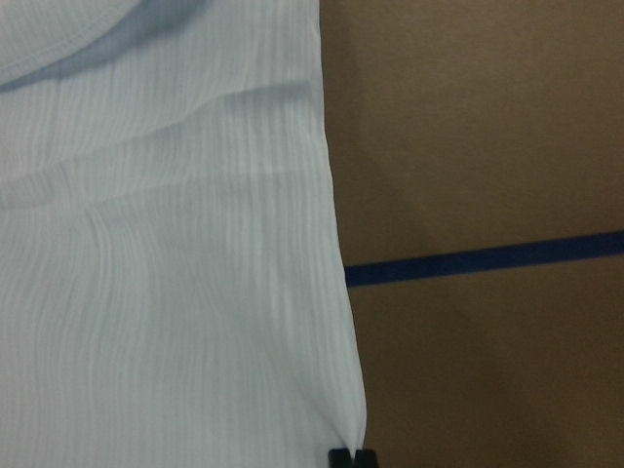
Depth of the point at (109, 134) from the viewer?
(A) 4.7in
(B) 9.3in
(B) 9.3in
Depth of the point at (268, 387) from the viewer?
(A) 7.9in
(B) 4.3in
(A) 7.9in
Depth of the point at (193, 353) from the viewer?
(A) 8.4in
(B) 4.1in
(A) 8.4in
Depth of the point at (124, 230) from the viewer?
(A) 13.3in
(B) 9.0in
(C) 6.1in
(B) 9.0in
